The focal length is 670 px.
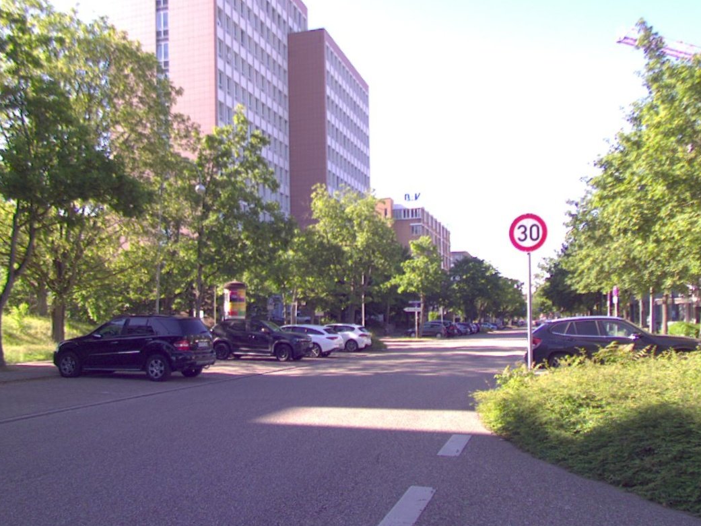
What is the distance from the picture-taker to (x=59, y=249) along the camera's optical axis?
25.7 metres

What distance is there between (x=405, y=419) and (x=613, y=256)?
2810 cm

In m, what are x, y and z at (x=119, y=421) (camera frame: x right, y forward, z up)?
(-3.78, 10.70, -2.52)

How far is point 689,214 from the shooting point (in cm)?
2145

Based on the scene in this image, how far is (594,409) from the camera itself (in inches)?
302

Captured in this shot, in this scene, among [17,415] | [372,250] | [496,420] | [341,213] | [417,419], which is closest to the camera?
[496,420]

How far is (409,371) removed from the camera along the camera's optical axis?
21988 mm

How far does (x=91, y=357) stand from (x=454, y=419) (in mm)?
11583

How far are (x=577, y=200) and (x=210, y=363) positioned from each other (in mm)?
29151

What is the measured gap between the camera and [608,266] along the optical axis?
36.0m

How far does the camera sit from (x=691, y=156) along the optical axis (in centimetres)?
2024

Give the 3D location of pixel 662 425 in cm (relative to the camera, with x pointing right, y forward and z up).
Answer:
(302, 659, -154)

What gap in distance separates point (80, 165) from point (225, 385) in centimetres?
714

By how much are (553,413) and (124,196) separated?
1475 centimetres

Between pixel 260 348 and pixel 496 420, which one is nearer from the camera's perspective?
pixel 496 420

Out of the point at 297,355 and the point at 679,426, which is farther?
the point at 297,355

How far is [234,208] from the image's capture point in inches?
1152

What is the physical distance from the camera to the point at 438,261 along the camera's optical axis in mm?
61525

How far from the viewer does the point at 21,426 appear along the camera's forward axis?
10382 millimetres

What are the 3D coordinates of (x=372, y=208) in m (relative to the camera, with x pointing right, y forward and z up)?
(1.17, 37.33, 2.88)

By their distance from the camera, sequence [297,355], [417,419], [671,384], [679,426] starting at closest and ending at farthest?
[679,426] < [671,384] < [417,419] < [297,355]

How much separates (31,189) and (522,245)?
13129mm

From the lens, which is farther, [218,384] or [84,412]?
[218,384]
